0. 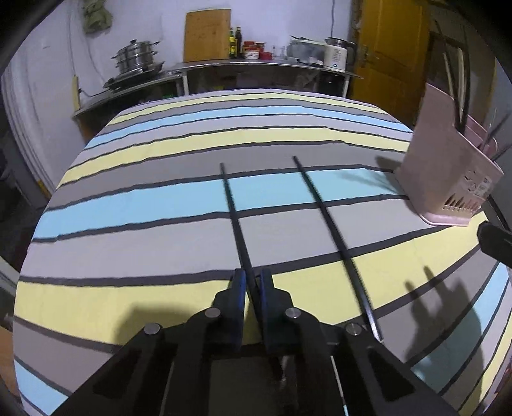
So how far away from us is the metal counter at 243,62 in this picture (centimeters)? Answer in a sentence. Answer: The distance between the lens and the metal counter at 243,62 is 78.6 cm.
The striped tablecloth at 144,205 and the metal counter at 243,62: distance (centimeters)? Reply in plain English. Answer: Straight-line distance, the striped tablecloth at 144,205 to the metal counter at 243,62: 104.9 cm.
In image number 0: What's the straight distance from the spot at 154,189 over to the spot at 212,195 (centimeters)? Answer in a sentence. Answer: The distance separating the spot at 154,189 and the spot at 212,195 is roughly 6.3 cm.
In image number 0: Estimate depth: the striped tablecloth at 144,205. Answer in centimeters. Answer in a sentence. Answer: The distance from the camera to the striped tablecloth at 144,205 is 16.5 cm.
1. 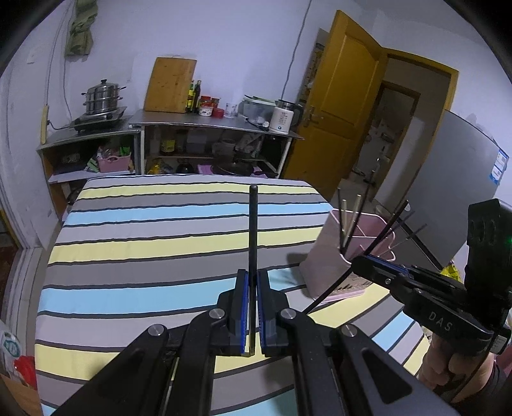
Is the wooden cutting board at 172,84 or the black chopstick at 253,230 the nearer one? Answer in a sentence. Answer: The nearer to the camera, of the wooden cutting board at 172,84 and the black chopstick at 253,230, is the black chopstick.
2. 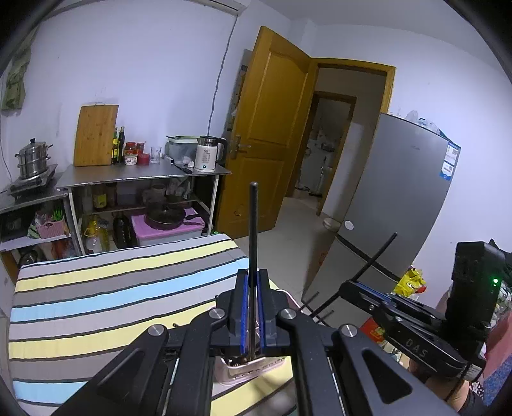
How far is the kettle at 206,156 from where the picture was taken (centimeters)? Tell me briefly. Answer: The kettle at 206,156 is at a depth of 121.6 cm.
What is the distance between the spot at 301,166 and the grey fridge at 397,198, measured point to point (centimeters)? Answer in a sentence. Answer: The Euclidean distance from the spot at 301,166 to the grey fridge at 397,198 measures 290.7 cm.
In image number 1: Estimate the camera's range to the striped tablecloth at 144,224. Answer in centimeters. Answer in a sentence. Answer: Along the camera's viewing axis, the striped tablecloth at 144,224 is 36.3 cm out.
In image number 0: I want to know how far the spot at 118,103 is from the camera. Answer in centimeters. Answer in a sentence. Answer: Seen from the camera, the spot at 118,103 lies at a depth of 84.5 cm.
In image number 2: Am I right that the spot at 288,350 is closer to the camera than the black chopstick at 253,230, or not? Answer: Yes
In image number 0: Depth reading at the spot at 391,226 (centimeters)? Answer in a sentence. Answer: From the lens, the spot at 391,226 is about 15.5 cm away.
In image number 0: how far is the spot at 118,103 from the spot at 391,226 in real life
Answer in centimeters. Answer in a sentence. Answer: The real-world distance between the spot at 391,226 and the spot at 118,103 is approximately 143.0 cm.
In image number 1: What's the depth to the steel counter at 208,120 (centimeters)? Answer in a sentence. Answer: From the lens, the steel counter at 208,120 is about 114.1 cm away.
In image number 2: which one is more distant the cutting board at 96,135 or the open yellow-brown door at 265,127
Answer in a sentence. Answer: Of the cutting board at 96,135 and the open yellow-brown door at 265,127, the one sitting further away is the open yellow-brown door.
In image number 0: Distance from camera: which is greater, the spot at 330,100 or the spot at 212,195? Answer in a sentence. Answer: Of the spot at 330,100 and the spot at 212,195, the more remote from the camera is the spot at 330,100.
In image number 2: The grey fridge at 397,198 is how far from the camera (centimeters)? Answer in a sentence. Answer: The grey fridge at 397,198 appears at a camera distance of 80.2 cm.
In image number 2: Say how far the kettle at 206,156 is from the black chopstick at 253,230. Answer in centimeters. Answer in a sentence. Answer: As the crow flies, the kettle at 206,156 to the black chopstick at 253,230 is 123.5 cm.
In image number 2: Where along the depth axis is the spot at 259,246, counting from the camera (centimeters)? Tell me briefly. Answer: The scene depth at the spot at 259,246 is 196.1 cm.
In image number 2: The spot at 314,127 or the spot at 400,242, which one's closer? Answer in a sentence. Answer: Comparing the spot at 400,242 with the spot at 314,127, the nearer to the camera is the spot at 400,242.
